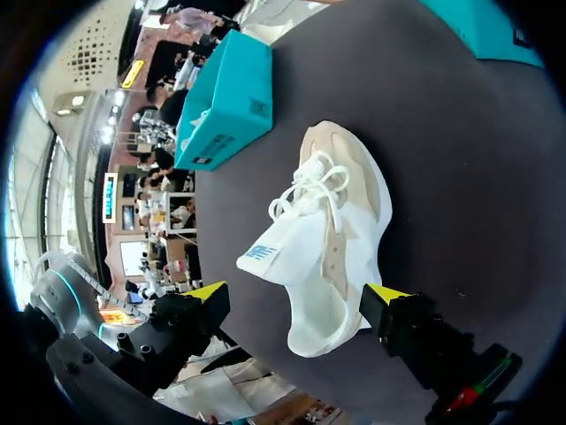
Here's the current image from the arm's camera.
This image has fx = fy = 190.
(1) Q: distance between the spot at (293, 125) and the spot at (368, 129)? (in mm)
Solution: 153
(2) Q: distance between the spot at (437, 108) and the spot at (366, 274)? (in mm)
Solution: 220
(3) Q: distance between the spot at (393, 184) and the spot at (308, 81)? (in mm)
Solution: 254
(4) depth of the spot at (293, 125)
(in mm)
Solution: 320
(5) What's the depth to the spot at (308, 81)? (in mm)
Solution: 288
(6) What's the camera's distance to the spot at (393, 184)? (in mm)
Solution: 205
